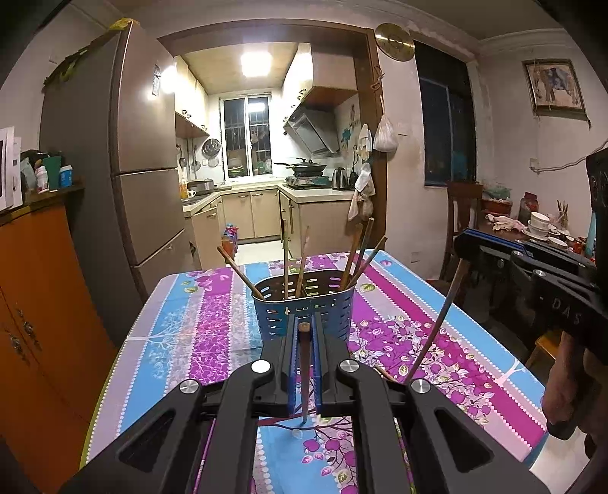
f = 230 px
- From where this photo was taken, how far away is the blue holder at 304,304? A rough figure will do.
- 31 centimetres
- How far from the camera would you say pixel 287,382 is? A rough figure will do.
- 7 centimetres
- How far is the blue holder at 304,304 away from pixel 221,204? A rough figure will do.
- 294 centimetres
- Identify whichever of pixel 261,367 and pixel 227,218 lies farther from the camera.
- pixel 227,218
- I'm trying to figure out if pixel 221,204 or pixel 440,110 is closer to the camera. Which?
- pixel 440,110
